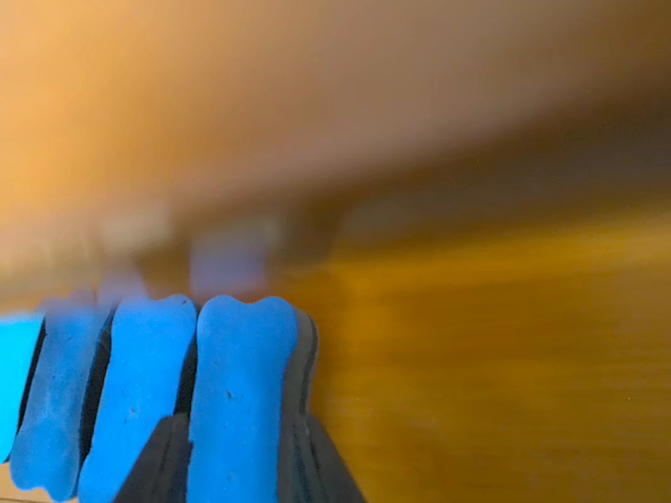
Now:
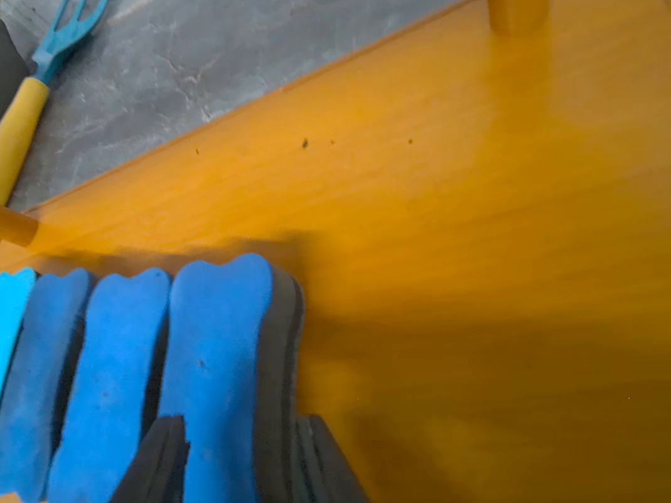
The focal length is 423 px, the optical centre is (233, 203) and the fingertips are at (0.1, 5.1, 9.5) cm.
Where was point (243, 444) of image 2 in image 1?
[268, 472]
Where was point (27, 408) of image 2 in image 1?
[53, 413]
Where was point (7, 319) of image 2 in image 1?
[26, 321]
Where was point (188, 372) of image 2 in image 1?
[216, 401]
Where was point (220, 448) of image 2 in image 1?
[247, 472]
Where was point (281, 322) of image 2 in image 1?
[299, 359]
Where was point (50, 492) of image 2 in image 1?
[80, 494]
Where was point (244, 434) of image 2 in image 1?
[270, 463]
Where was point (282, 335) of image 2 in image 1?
[299, 371]
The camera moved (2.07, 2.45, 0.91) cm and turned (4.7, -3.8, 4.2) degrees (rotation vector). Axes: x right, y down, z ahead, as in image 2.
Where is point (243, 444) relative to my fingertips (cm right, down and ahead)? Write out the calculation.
Same point in image 1: (268, 472)
Lens distortion: small
With the camera's turn undone = (268, 472) rotated by (-4.7, 3.8, -4.2) degrees = (322, 522)
Parallax in x = 322 - 243 = 79 px
Pixels from centre = 322 - 233 = 89 px
Depth = (focal length · move right - pixels from centre · move ahead) / parallax = (423 · 2.07 - 89 · 0.91) / 79 = (875.61 - 80.99) / 79 = 794.62 / 79 = 10.1 cm
Right of the camera ≈ 0.2 cm
Down from the camera ≈ 5.4 cm
Offset = (right, down, depth) - fingertips = (0.2, 5.4, 10.1) - (0.1, 5.1, 9.5) = (0.1, 0.3, 0.6) cm
Between the fingers? yes
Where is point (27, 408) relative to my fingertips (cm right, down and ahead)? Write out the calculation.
Same point in image 1: (53, 413)
Lens distortion: small
With the camera's turn undone = (53, 413) rotated by (-4.7, 3.8, -4.2) degrees = (95, 464)
Parallax in x = 95 - 27 = 68 px
Pixels from centre = 95 - 233 = -138 px
Depth = (focal length · move right - pixels from centre · move ahead) / parallax = (423 · 2.07 - (-138) · 0.91) / 68 = (875.61 - (-125.58)) / 68 = 1001.19 / 68 = 14.7 cm
Right of the camera ≈ -7.2 cm
Down from the camera ≈ 6.7 cm
Offset = (right, down, depth) - fingertips = (-7.2, 6.7, 14.7) - (0.1, 5.1, 9.5) = (-7.3, 1.6, 5.2) cm
Between the fingers? no
